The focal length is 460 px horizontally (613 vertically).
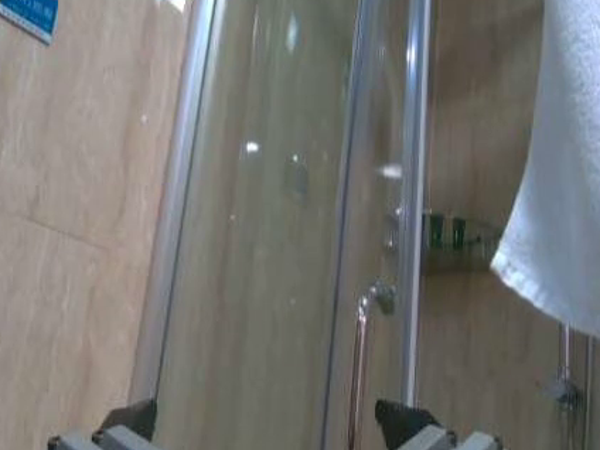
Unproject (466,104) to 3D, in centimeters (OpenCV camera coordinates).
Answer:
(49.3, -27.1, 147.0)

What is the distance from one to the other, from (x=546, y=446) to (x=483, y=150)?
61.7 cm

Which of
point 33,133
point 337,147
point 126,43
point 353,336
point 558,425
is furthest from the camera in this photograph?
point 558,425

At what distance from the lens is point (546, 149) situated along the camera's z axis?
1.476ft

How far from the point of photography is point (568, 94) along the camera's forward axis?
0.42m

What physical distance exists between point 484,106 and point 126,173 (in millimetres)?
1076

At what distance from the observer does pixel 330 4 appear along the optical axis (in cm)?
65.7

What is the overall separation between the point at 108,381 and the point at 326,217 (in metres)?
0.41

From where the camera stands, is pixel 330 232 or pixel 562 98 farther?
pixel 330 232

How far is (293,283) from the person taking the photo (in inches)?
22.44

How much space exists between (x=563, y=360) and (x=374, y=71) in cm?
84.2

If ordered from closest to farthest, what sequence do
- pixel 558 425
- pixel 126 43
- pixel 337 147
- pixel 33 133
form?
pixel 337 147
pixel 33 133
pixel 126 43
pixel 558 425

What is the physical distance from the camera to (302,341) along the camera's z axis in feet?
1.77

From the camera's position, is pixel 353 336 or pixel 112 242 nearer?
pixel 353 336

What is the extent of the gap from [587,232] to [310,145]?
0.32 metres

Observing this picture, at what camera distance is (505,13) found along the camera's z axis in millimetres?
1444

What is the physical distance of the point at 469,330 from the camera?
130.7cm

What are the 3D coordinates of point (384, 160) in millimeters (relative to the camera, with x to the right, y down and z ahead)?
(94, -55, 544)

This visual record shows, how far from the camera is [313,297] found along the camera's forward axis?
544mm

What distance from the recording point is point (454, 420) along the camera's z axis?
127.1 centimetres

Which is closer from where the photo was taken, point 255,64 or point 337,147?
point 337,147

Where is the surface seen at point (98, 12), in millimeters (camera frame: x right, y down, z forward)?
(-342, -271, 757)

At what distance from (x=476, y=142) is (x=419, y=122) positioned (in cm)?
96.1
